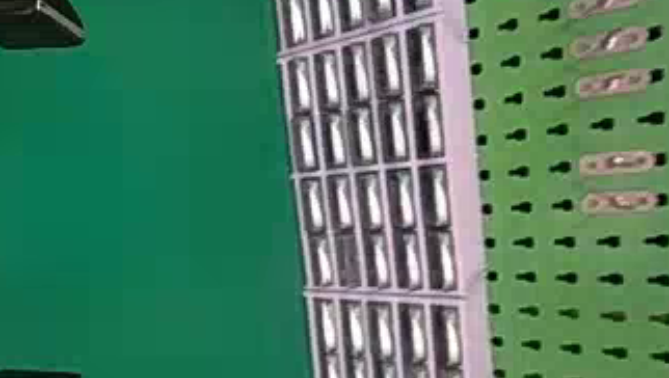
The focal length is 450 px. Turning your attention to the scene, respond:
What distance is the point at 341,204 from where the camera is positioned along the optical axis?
1.956ft

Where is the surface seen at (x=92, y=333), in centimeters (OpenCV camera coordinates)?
(-20.6, 12.3, 36.0)

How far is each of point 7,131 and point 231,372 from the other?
0.338 m

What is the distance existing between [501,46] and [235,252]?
0.450m

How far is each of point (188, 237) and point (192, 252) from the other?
0.055 feet

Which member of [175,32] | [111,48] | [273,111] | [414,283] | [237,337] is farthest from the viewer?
[273,111]

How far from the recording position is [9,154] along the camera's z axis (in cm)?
31.6

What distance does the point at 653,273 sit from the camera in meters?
0.575

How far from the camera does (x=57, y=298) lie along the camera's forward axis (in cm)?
33.8

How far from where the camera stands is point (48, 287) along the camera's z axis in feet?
1.089

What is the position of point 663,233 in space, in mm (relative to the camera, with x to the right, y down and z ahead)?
(398, 55, 570)

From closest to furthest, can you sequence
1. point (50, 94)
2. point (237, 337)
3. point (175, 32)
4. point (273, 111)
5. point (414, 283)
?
point (50, 94)
point (175, 32)
point (237, 337)
point (414, 283)
point (273, 111)

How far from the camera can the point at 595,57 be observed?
589mm

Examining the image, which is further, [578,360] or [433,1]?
[578,360]

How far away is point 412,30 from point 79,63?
1.171 feet

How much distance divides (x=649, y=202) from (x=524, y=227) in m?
0.142

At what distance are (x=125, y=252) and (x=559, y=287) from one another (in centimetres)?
55.0

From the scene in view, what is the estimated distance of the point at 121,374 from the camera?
1.250 feet

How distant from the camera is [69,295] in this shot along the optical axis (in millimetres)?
346

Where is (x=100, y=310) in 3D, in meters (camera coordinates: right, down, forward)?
(-0.203, 0.106, 0.369)

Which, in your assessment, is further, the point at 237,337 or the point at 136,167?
the point at 237,337

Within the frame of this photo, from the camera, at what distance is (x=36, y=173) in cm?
33.2

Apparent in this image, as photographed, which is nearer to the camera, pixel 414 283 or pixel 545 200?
pixel 414 283
